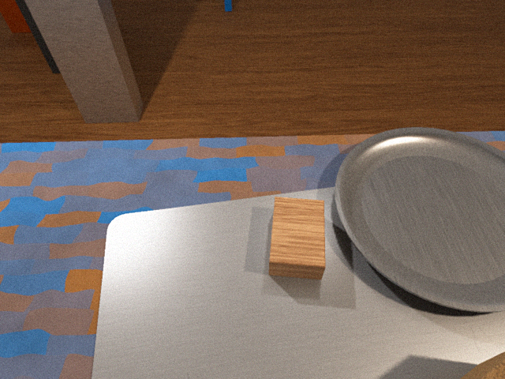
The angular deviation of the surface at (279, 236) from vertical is 90 degrees.
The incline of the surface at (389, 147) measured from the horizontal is 23 degrees.
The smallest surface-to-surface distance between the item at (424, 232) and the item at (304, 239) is 1.2 centimeters.
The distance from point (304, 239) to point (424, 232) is 12.1 centimeters.
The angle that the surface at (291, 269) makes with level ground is 90 degrees.
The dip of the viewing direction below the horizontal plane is 52 degrees.
